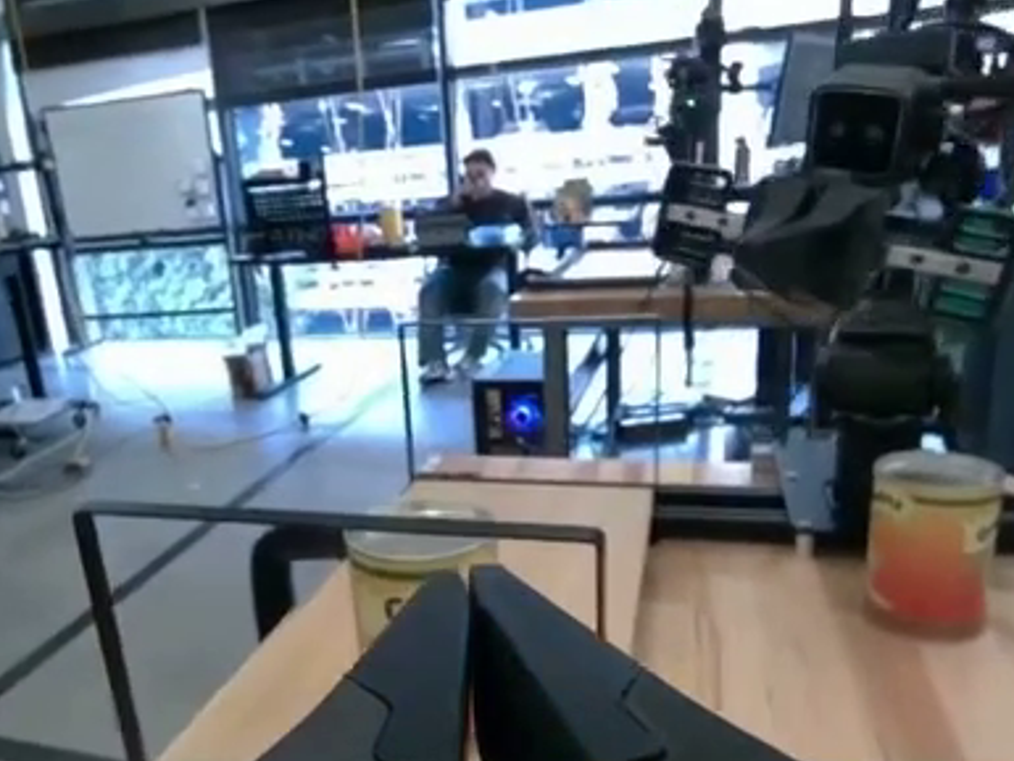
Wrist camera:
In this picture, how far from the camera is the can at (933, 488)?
Roughly 0.485 metres.
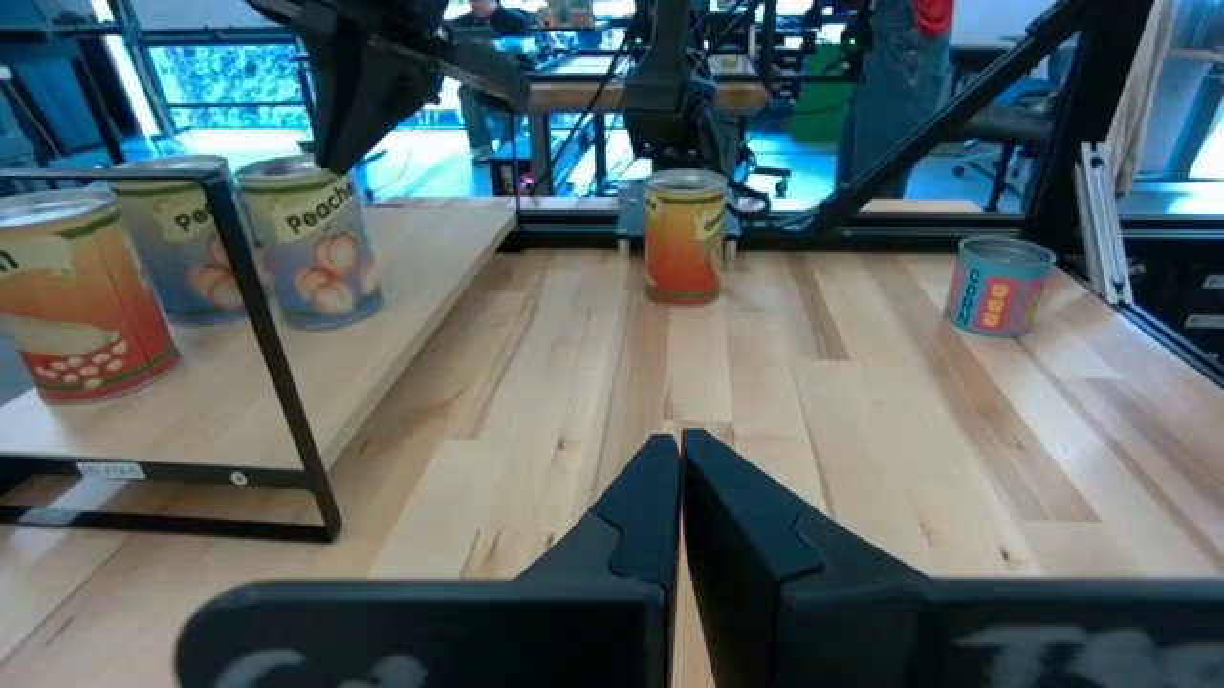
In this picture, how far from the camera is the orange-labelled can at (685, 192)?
Roughly 0.480 metres.
